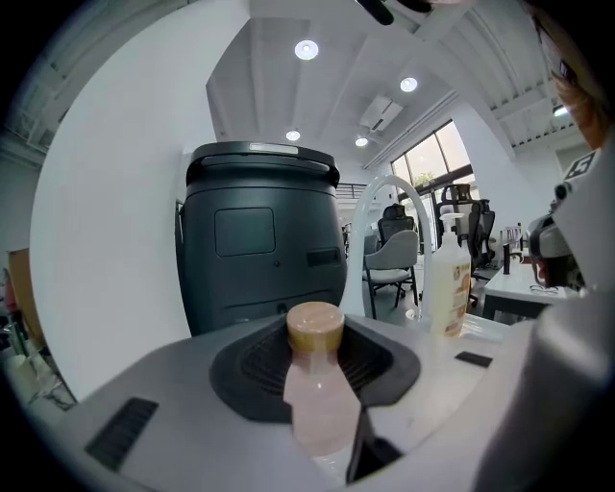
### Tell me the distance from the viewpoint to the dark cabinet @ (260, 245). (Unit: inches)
The camera is 14.5 in from the dark cabinet @ (260, 245).

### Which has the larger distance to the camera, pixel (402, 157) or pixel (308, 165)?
Pixel (402, 157) sits farther back.

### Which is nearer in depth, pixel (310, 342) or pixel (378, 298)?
Pixel (310, 342) is nearer.

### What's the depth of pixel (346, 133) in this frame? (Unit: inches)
Maybe 177.8 in.

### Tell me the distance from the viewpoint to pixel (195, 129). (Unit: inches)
Looks like 52.6 in.

